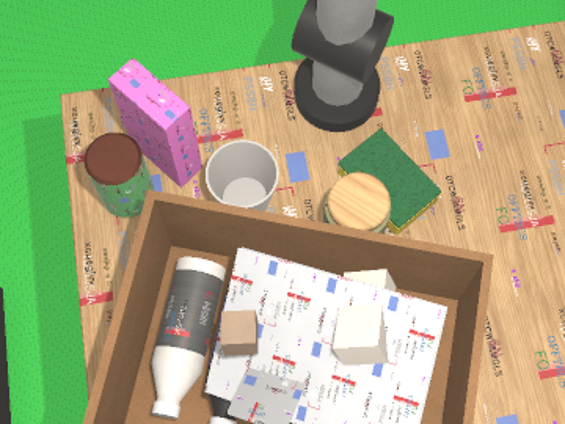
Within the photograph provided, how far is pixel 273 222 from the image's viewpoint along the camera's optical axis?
1050 millimetres

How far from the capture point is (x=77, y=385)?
6.561 feet

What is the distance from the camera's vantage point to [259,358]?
3.519 feet

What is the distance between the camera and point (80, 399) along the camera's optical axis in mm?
1991

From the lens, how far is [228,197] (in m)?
1.236

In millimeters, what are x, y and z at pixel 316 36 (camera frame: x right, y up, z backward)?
(38, 201, -1102)

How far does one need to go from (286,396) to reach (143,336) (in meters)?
0.214

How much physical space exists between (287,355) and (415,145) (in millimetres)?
358

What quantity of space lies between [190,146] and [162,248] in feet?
0.412

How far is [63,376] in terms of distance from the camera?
2.006 m

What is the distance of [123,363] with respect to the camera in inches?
42.05

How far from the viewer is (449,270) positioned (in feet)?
3.567

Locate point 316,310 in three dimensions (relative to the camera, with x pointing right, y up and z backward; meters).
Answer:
(0.036, -0.105, -1.047)

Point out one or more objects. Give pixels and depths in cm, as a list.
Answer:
- card [266,399]: 104.0 cm
- can [118,173]: 112.0 cm
- sponge [396,175]: 121.2 cm
- book [311,360]: 104.9 cm

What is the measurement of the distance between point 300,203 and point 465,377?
13.06 inches
